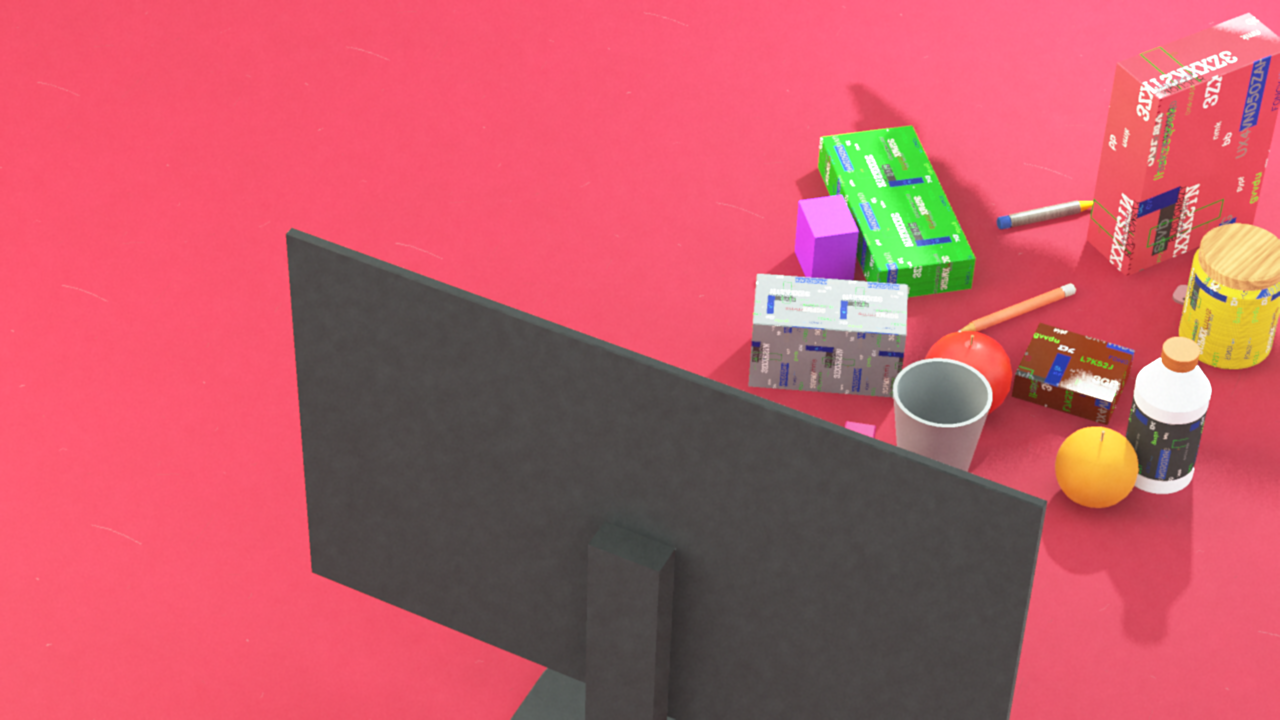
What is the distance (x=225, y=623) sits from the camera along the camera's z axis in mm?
2318

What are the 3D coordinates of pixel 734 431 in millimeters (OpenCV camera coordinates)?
(62, 47, 1907)

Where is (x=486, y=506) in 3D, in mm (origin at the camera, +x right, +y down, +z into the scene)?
(-110, 105, 2077)

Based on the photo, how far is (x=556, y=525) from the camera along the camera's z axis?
2.054 meters

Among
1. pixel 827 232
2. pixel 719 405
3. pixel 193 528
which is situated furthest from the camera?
pixel 827 232

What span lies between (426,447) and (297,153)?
75.2 cm

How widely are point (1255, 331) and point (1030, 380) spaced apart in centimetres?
20.4

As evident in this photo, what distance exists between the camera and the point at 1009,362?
8.167 feet

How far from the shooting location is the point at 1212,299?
2.514 meters

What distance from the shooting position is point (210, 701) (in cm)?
225.8

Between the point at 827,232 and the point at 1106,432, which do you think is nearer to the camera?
the point at 1106,432

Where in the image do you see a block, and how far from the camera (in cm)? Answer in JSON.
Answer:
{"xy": [826, 238], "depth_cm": 259.3}

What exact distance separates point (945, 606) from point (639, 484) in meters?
0.227

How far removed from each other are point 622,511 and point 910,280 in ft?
2.210

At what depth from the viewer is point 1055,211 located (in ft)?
8.862

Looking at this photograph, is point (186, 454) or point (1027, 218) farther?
point (1027, 218)

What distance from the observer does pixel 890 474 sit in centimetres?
186.4

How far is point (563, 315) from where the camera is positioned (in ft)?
8.512
